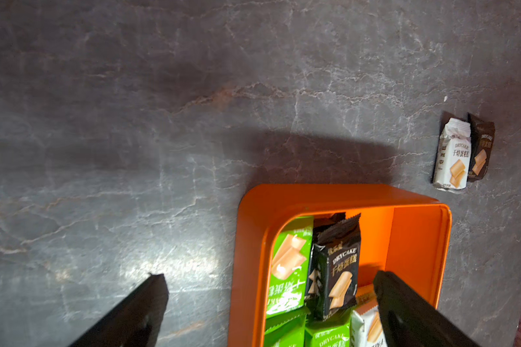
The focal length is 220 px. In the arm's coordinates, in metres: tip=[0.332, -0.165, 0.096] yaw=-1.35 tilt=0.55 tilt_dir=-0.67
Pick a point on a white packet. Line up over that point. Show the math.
White packet: at (454, 158)
Where the gripper would land: (224, 214)
Offset right in the picture ≈ 0.280 m
Offset up in the picture ≈ 0.025 m
Picture right, in the arm's axes = (cos(yaw), sin(yaw)) = (cos(-1.35), sin(-1.35)) = (0.219, -0.976)
Picture up, in the arm's axes = (-sin(yaw), cos(yaw)) = (0.976, 0.219)
Move = offset right · picture right + offset up · picture up = 0.280 · (0.219, -0.976) + 0.025 · (0.976, 0.219) = (0.086, -0.268) m
Target = tip + move = (0.332, -0.165) + (0.086, -0.268) = (0.418, -0.433) m
Distance to move = √(0.086² + (-0.268)²) = 0.281 m
Lined up before moving (within 0.02 m)? 0.281 ≥ 0.02, so no
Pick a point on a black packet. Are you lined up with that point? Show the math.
Black packet: at (480, 151)
Where the gripper would land: (224, 214)
Offset right in the picture ≈ 0.341 m
Offset up in the picture ≈ 0.031 m
Picture right, in the arm's axes = (cos(yaw), sin(yaw)) = (cos(-1.35), sin(-1.35)) = (0.219, -0.976)
Picture up, in the arm's axes = (-sin(yaw), cos(yaw)) = (0.976, 0.219)
Move = offset right · picture right + offset up · picture up = 0.341 · (0.219, -0.976) + 0.031 · (0.976, 0.219) = (0.105, -0.326) m
Target = tip + move = (0.332, -0.165) + (0.105, -0.326) = (0.437, -0.491) m
Distance to move = √(0.105² + (-0.326)²) = 0.342 m
Lined up (within 0.02 m)? 0.342 ≥ 0.02, so no
